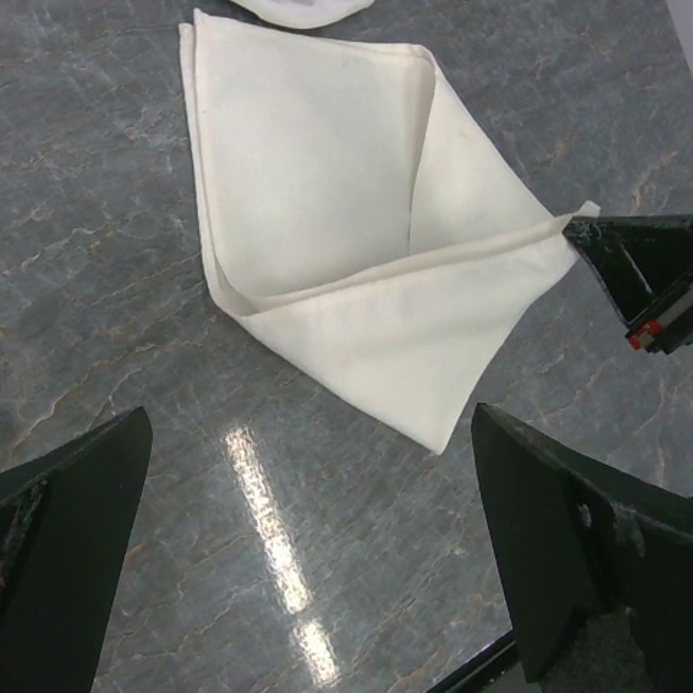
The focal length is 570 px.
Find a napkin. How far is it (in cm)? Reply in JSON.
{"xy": [376, 244], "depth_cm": 43.9}
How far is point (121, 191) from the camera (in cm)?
36.6
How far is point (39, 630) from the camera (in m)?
0.09
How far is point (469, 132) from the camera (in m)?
0.48
